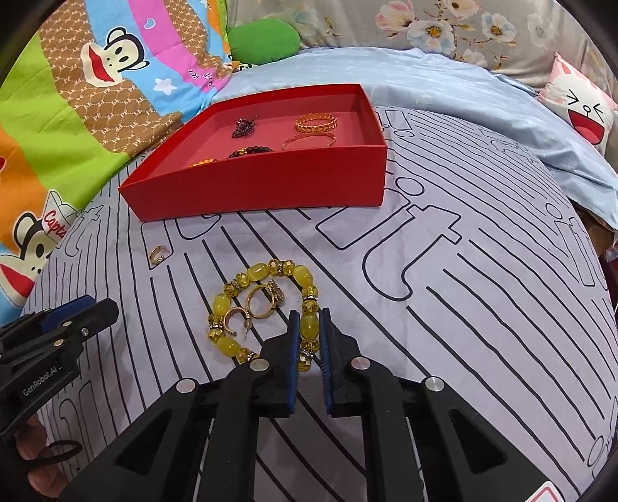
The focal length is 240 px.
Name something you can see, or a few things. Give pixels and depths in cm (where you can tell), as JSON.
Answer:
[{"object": "gold ring", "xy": [261, 304]}, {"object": "red box", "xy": [263, 185], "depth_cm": 16.2}, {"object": "cat-face pillow", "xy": [583, 112]}, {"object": "yellow bead bracelet", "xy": [258, 270]}, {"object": "gold hoop", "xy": [231, 319]}, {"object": "pale blue sheet", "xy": [464, 97], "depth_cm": 29.1}]

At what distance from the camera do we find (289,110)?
315 millimetres

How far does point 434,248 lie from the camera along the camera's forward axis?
143 mm

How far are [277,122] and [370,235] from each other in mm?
258

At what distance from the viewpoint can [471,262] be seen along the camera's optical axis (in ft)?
0.432

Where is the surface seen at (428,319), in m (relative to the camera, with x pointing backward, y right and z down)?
(-0.116, 0.064, 0.032)

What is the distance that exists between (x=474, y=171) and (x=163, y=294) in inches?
11.85

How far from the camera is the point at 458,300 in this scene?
118mm

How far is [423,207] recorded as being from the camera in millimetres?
167

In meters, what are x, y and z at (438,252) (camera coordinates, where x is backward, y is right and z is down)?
(-0.140, 0.084, -0.005)

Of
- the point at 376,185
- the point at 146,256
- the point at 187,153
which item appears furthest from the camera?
the point at 187,153

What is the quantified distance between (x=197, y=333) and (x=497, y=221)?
233mm

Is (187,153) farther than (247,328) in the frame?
Yes

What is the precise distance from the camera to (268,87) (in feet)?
1.225

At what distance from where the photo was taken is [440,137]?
0.794ft

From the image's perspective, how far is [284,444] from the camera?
89mm

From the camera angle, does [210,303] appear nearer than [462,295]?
No

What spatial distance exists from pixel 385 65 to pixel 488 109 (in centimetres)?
37.0
